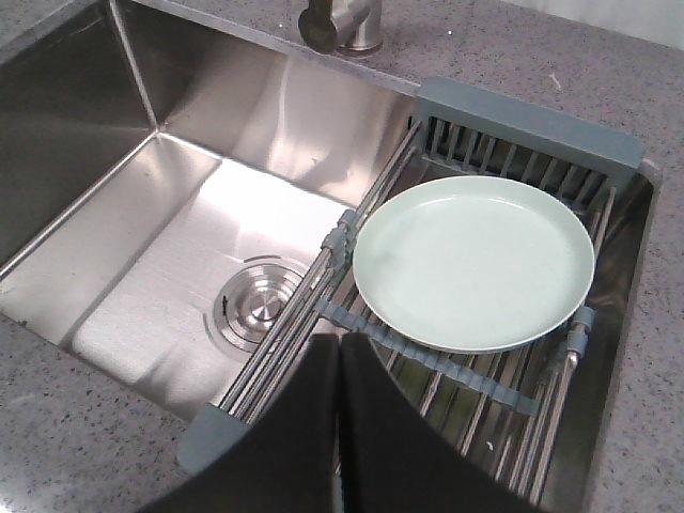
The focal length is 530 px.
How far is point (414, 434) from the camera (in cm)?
7.8
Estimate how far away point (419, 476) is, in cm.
6.6
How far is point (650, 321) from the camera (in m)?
0.347
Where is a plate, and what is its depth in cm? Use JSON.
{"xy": [473, 264], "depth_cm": 43.5}
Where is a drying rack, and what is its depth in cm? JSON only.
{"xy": [495, 405], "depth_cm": 39.7}
